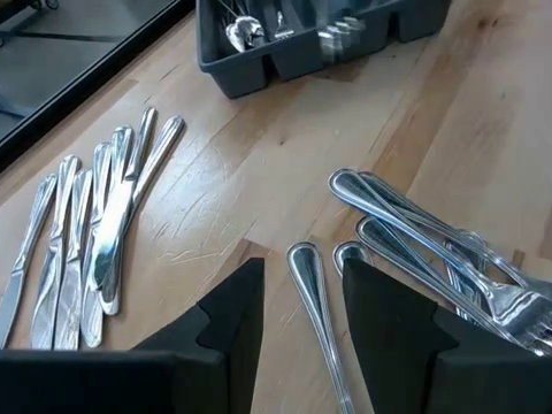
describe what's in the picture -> A black two-fingered gripper is over a wooden table with groups of metal knives, forks and other cutlery, and a dark grey cutlery tray at the top.
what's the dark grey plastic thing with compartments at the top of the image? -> It's a cutlery tray with some silverware in it.
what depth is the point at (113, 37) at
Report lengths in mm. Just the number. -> 2845
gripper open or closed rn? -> open
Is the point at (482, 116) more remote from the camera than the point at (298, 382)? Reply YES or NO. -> YES
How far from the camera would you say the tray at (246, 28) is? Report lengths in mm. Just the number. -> 404
